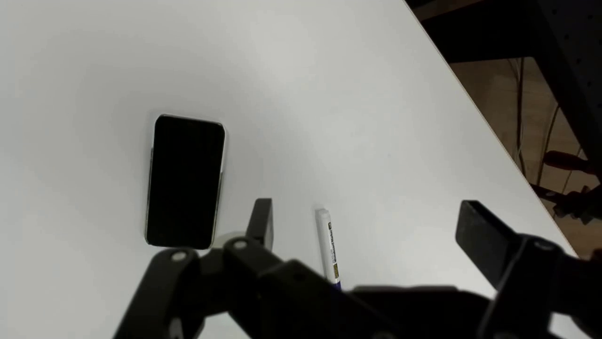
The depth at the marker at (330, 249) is 0.426m.
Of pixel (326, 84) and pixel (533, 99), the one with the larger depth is pixel (533, 99).
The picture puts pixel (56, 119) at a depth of 0.345m.
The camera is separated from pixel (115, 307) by 0.406m.
